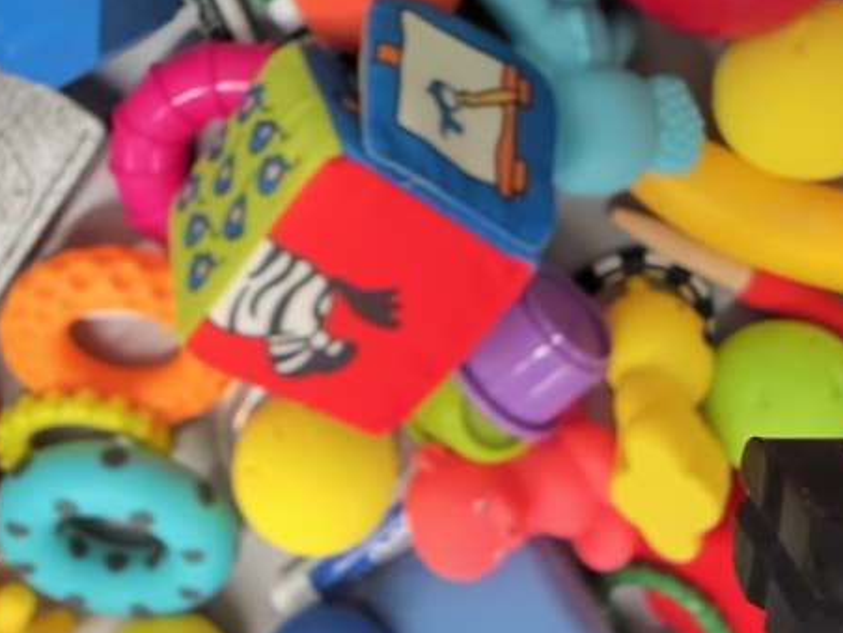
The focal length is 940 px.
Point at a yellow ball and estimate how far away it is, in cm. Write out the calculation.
Location: (312, 475)
Edges: (230, 457), (388, 509)
Apparent size = sqrt((388 - 230)^2 + (509 - 457)^2) = 166 px
True size ≈ 6.1 cm
Depth = focal length * true size / apparent size = 940 * 6.1 / 166 = 34.5 cm
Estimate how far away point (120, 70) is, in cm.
35.2
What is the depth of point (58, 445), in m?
0.362
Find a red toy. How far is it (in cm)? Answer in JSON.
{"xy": [483, 512], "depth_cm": 34.7}
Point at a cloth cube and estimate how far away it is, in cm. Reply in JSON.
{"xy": [344, 251], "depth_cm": 25.1}
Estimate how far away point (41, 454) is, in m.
0.357
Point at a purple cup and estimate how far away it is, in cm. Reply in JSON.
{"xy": [539, 353], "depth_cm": 32.5}
